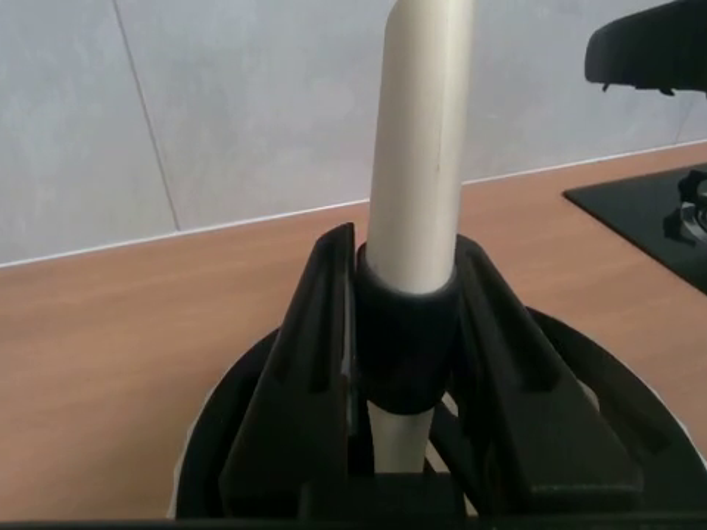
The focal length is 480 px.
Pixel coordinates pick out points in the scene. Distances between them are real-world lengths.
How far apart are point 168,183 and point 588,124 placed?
0.633 m

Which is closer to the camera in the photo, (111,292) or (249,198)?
(111,292)

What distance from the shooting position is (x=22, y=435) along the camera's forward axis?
0.347 m

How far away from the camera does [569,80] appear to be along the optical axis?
0.689m

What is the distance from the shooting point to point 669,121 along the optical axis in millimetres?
807

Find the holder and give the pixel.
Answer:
(629, 432)

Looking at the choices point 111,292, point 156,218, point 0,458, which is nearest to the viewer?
point 0,458

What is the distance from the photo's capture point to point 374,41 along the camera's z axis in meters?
0.556

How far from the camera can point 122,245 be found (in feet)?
1.797

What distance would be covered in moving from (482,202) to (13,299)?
55.7cm

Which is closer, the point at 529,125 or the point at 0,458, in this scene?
the point at 0,458

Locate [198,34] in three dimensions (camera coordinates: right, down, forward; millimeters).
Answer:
(-161, -240, 500)

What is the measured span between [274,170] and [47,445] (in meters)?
0.390

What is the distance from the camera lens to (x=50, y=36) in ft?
1.510

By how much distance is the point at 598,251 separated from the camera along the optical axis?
567 mm

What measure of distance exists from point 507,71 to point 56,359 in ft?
2.045

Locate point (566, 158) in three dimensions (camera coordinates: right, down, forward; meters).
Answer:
(0.350, -0.176, 0.775)

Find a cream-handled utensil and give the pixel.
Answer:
[419,147]

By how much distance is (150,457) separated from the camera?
1.099 feet
